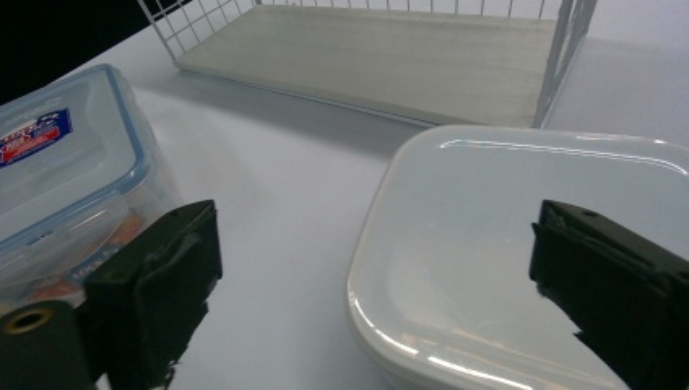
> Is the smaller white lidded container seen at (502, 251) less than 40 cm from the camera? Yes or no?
yes
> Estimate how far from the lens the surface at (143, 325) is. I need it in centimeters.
It's roughly 6.0 cm from the lens.
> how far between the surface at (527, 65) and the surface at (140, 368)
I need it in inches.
Estimated: 11.9 in.
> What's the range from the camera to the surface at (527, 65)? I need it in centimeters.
26.9 cm from the camera.
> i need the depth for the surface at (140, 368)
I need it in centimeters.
The camera is 6.1 cm from the surface at (140, 368).
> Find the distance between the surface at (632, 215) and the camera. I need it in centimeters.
Looks like 18.8 cm.
